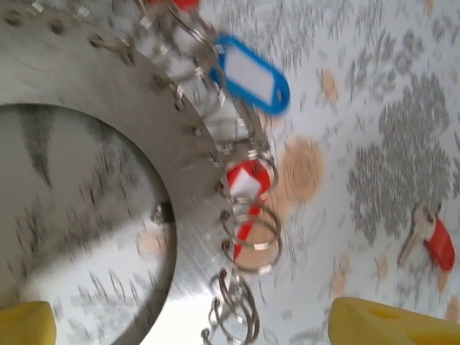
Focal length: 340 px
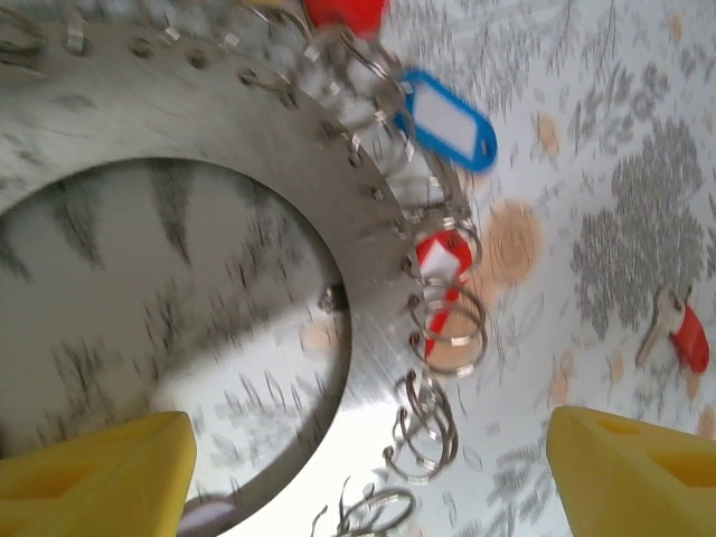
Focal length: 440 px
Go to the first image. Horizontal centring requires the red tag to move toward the left.
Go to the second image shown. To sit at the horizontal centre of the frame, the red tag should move left.
